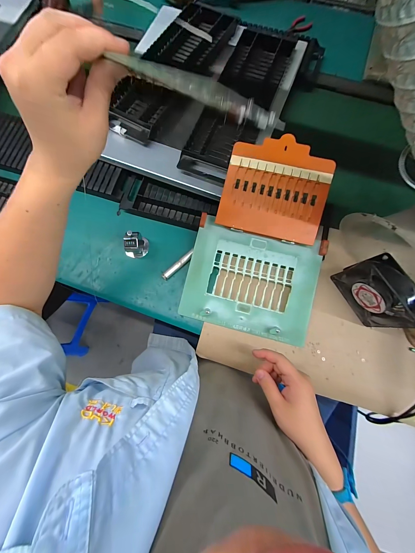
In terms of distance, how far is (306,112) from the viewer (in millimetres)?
656

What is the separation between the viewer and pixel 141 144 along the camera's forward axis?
0.480m

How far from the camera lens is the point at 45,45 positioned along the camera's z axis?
150 millimetres

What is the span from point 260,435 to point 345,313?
0.308 metres

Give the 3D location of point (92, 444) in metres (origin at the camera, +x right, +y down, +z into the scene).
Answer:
(-0.102, 0.146, 0.197)

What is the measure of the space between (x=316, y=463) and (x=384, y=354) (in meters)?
0.258

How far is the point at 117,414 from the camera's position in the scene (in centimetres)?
23.4

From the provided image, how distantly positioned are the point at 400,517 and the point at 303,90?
1576 mm

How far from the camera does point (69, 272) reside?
0.468m

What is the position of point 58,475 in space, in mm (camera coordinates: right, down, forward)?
(-111, 147, 167)

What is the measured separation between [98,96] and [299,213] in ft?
1.218

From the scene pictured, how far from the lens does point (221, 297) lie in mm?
458

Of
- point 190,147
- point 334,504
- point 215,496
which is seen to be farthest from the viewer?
point 190,147

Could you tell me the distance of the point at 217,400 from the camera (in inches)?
13.04

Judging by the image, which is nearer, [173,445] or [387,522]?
[173,445]

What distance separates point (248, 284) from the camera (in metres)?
0.459

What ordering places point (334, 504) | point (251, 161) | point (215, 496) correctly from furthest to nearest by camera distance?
point (251, 161)
point (334, 504)
point (215, 496)

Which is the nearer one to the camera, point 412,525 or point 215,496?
point 215,496

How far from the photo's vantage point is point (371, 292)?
40.0cm

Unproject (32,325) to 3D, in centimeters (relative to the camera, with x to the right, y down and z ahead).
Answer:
(-22.9, 6.3, 27.9)

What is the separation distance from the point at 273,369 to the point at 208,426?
0.170 meters

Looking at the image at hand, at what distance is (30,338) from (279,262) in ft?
1.395
